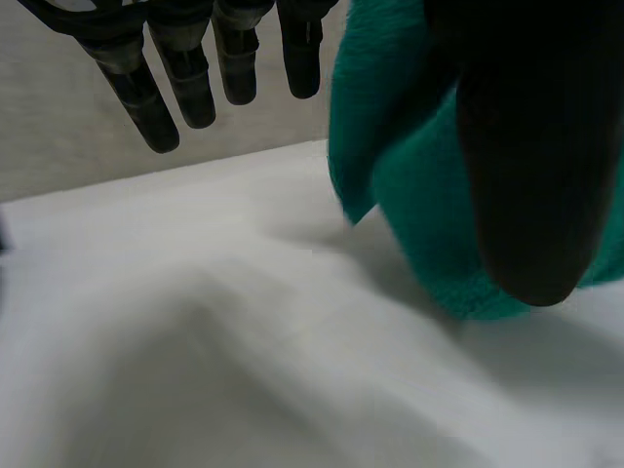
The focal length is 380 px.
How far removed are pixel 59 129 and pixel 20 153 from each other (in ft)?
0.201

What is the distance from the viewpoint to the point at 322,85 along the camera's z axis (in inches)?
33.42

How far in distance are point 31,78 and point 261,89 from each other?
377 millimetres

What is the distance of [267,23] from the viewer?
72.9cm

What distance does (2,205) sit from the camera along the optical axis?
52.0cm

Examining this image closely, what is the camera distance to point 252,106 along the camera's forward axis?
2.452 feet

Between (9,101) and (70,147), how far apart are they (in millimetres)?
88

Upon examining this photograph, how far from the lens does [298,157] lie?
66.0cm

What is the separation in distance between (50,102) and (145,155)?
0.147 meters

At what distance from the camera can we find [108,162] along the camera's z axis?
60.7cm

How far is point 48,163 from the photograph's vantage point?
554 millimetres

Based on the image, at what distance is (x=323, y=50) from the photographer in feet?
2.726

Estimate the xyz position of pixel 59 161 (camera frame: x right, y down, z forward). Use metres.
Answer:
(-0.376, -0.113, 0.563)

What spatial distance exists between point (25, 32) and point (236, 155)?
35.7cm

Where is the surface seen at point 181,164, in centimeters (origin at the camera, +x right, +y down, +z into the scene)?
(-23.5, -13.1, 68.5)

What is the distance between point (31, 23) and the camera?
50.7 cm

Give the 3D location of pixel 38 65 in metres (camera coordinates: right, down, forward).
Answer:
(-0.378, -0.236, 0.522)
